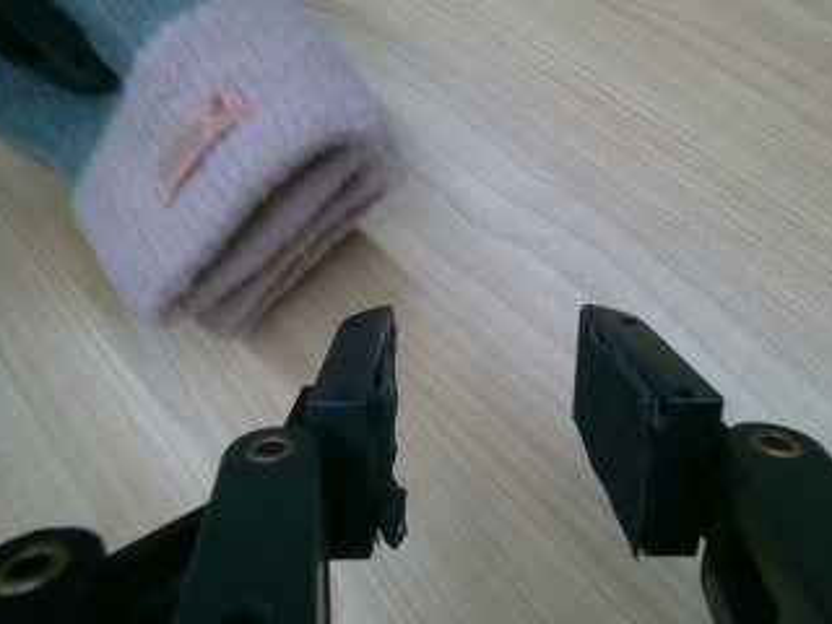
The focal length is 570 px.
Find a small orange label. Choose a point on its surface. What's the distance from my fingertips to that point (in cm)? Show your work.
Where the fingertips would meet: at (482, 355), depth ≈ 11.2 cm
Small orange label: at (222, 110), depth ≈ 14.0 cm
Forward = object depth - fingertip depth = 14.0 - 11.2 = 2.8 cm
Right of the fingertips ≈ -6.3 cm
Down from the fingertips ≈ -5.9 cm
Total distance = sqrt(forward^2 + right^2 + down^2) = sqrt(2.8^2 + (-6.3)^2 + (-5.9)^2) = 9.1 cm
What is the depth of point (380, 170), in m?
0.158
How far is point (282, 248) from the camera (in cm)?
15.6
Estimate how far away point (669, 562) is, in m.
0.149
